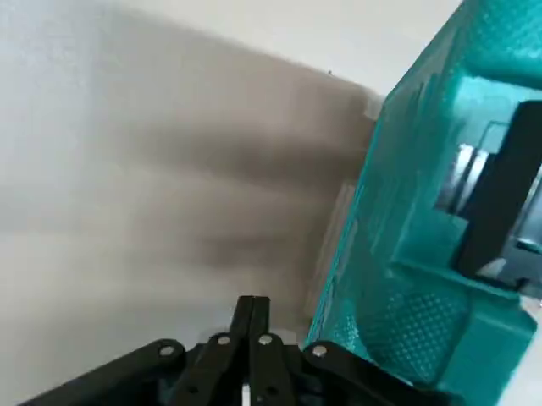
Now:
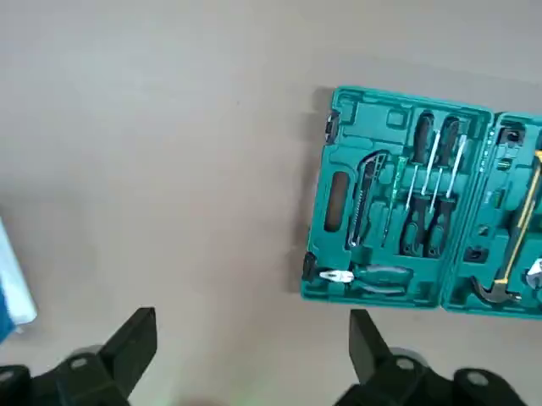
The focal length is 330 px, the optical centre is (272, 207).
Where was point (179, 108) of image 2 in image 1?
out of view
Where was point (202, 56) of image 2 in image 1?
out of view
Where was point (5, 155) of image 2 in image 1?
out of view
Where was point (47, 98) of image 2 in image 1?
out of view
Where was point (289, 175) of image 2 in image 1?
[46, 187]
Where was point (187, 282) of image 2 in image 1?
out of view
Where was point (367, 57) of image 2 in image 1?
out of view
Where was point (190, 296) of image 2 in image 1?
out of view
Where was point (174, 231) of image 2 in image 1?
out of view
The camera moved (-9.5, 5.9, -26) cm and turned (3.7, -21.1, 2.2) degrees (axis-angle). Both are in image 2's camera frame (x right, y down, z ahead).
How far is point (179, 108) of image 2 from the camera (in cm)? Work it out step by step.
Match in image 1: out of view, so can't triangulate
Estimated depth ≈ 50.1 cm
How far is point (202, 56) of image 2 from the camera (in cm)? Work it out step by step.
Match in image 1: out of view, so can't triangulate
Estimated depth ≈ 48.5 cm
